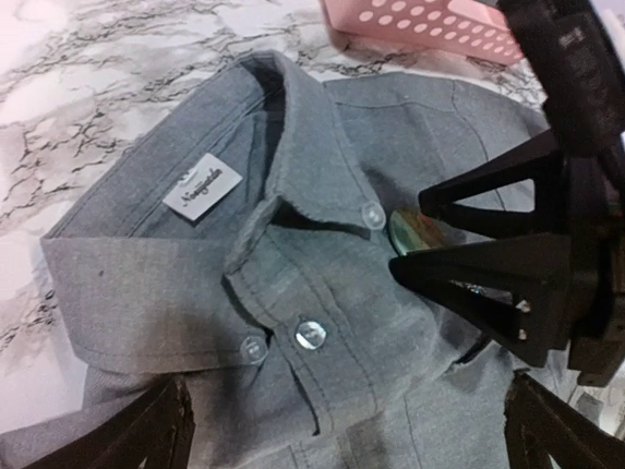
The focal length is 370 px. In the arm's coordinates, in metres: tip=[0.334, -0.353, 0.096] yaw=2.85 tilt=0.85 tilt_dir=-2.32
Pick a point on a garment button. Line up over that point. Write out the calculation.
Garment button: pixel (311, 335)
Spot straight below the gripper: (291, 378)
Offset right in the image ≈ 0.008 m
Offset up in the image ≈ 0.017 m
Image right, in the arm's axes = (cos(yaw), sin(yaw)) = (cos(2.85), sin(2.85)) = (-0.958, 0.287)
Image up, in the arm's axes = (-sin(yaw), cos(yaw)) = (-0.287, -0.958)
Move = offset right × image right + offset up × image up = 0.008 × (-0.958, 0.287) + 0.017 × (-0.287, -0.958) = (-0.013, -0.014) m
New position = tip + move = (0.334, -0.353) + (-0.013, -0.014) = (0.321, -0.367) m
Distance to move = √((-0.013)² + (-0.014)²) = 0.019 m
Lined up already (within 0.02 m)? 0.019 < 0.02, so yes
